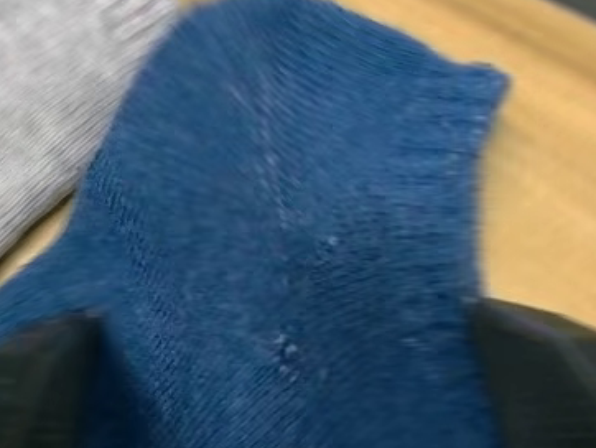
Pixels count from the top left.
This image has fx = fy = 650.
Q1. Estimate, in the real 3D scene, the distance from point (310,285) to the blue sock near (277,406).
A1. ~2.0 centimetres.

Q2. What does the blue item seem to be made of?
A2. Knitted fabric

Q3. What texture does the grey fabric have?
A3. Ribbed, with fine lines

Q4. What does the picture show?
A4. A blurry close-up of a blue knitted item, possibly a sock, on a tan surface beside a grey ribbed fabric, with dark gripper fingers at the lower edges.

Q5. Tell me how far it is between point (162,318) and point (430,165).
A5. ~5.3 centimetres.

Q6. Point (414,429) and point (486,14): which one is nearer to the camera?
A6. Point (414,429).

